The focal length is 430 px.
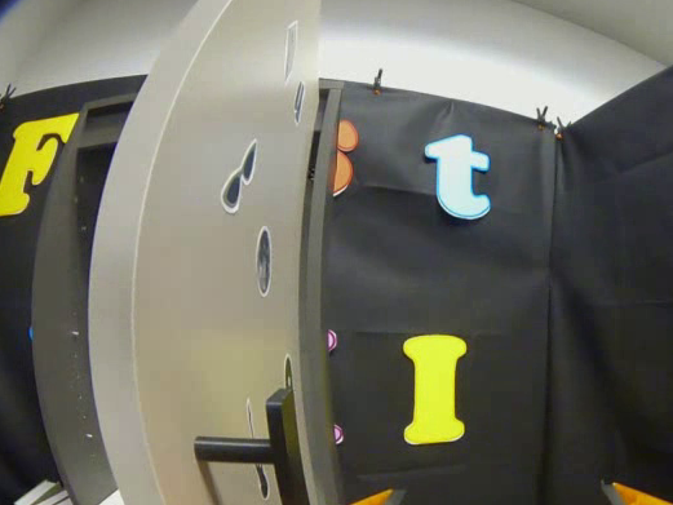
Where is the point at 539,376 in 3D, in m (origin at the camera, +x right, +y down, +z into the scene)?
(0.543, 0.387, 0.988)

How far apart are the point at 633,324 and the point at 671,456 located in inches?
14.01

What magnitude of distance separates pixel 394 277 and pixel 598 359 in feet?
1.84

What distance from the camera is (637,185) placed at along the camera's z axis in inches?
30.99

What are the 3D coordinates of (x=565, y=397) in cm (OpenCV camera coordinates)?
(58.3, 43.3, 90.4)

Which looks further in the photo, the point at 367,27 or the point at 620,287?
the point at 367,27

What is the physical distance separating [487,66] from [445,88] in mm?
248

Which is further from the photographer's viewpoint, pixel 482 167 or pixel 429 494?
pixel 482 167

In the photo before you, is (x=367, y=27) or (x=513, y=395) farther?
(x=367, y=27)

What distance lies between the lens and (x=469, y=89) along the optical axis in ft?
4.00

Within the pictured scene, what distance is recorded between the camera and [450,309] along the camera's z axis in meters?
0.99

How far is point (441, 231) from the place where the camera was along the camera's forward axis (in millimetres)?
1039

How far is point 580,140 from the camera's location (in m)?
1.05

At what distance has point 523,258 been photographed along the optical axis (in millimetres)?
1058

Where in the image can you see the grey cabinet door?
(208,287)

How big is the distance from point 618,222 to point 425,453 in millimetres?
825

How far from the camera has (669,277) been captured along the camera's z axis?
64.8 centimetres

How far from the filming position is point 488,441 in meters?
0.93
